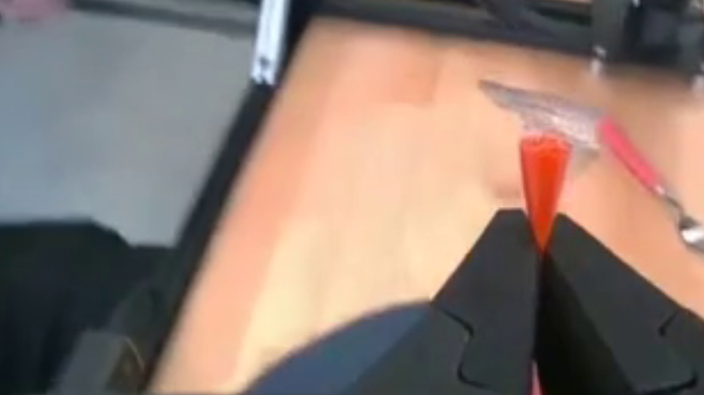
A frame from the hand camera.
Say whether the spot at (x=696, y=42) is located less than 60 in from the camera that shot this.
Yes
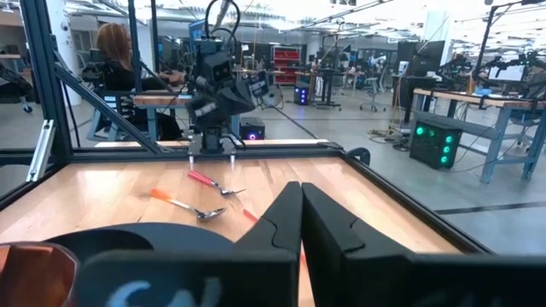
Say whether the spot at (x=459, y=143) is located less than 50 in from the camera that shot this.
No
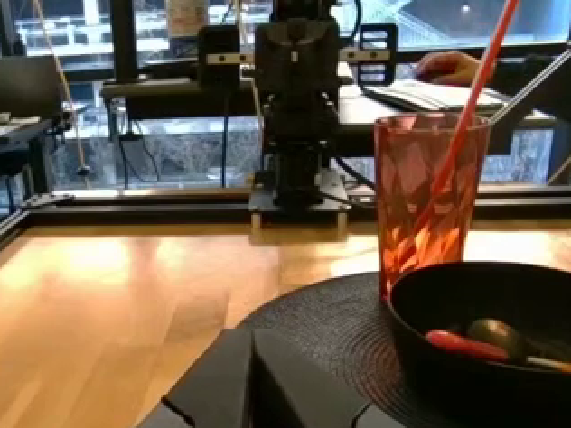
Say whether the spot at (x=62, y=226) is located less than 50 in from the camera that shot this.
Yes
